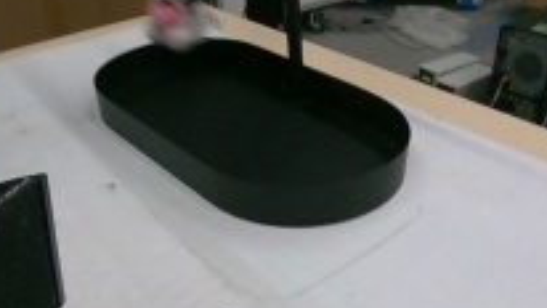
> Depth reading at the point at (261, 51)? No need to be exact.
That's 53cm.
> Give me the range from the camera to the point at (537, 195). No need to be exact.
38cm.
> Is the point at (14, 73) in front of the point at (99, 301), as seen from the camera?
nope
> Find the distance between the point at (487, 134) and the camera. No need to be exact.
48cm, roughly.
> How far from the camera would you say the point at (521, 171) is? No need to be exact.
Close to 40cm.
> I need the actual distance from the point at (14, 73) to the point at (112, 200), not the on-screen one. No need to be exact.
Around 28cm.
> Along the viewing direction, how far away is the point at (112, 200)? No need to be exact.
That's 38cm.
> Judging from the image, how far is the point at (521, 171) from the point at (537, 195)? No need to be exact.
I get 3cm.
